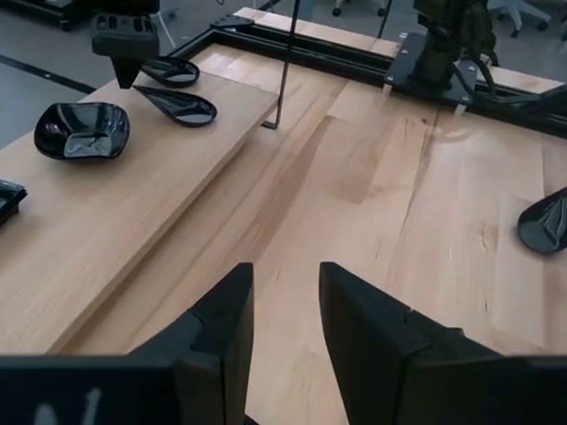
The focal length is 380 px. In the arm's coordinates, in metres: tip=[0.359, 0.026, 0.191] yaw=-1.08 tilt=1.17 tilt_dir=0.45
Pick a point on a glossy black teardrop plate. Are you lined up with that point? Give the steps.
Glossy black teardrop plate: pixel (547, 218)
Spot straight below the gripper: below the image
Error right in the image: about 0.306 m
Error up in the image: about 0.215 m
Image right, in the arm's axes = (cos(yaw), sin(yaw)) = (cos(-1.08), sin(-1.08)) = (0.471, -0.882)
Image up, in the arm's axes = (-sin(yaw), cos(yaw)) = (0.882, 0.471)
Move = error right * image right + error up * image up = 0.306 * (0.471, -0.882) + 0.215 * (0.882, 0.471) = (0.334, -0.169) m
Target = tip + move = (0.359, 0.026) + (0.334, -0.169) = (0.693, -0.143) m
Length of the move = sqrt(0.334^2 + (-0.169)^2) = 0.374 m
Lined up (within 0.02 m)? 0.374 >= 0.02, so no
